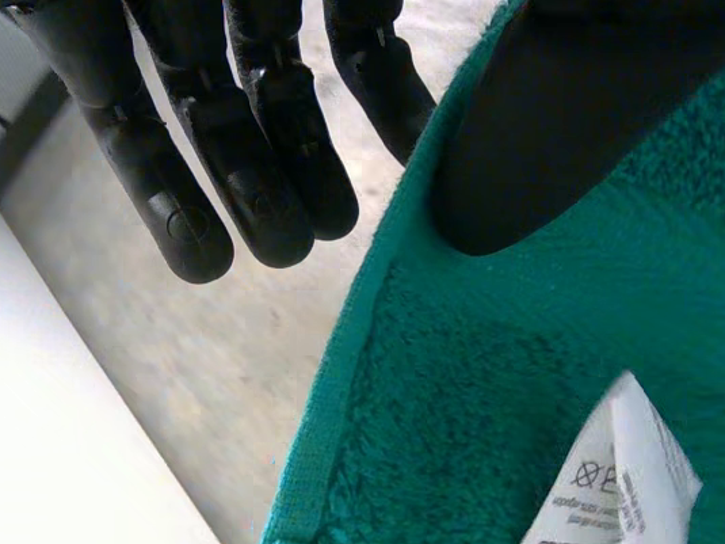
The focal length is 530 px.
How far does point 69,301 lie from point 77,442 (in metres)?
0.404

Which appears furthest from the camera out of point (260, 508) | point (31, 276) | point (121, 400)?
point (31, 276)

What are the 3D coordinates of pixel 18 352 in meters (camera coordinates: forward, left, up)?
(0.643, 0.430, -0.100)

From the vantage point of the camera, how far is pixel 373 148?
69.1 cm

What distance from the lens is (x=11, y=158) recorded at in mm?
1085

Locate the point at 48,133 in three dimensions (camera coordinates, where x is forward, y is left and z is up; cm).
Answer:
(114.6, 69.8, 30.7)

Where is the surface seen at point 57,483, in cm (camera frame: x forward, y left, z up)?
(48.8, 28.9, -20.1)

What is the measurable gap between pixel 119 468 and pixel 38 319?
0.317m

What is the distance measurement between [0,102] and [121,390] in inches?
28.51

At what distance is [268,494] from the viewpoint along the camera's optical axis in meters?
0.575

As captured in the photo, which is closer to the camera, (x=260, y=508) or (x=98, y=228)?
(x=260, y=508)

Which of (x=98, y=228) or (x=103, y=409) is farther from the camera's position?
(x=98, y=228)

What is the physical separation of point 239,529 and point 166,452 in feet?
0.499

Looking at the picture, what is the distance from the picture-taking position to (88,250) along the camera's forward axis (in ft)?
3.044

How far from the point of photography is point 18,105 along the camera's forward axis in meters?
1.074

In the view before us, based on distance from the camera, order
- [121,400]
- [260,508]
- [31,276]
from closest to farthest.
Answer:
[260,508] → [121,400] → [31,276]

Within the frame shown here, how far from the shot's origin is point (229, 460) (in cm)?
61.4

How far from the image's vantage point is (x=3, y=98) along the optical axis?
105.5 cm

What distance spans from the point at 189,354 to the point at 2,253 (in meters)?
0.449

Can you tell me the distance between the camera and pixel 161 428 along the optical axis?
26.86 inches

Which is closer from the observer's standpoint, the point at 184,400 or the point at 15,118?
the point at 184,400

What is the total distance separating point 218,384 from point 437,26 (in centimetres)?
55.2

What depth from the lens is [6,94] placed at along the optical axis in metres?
1.057
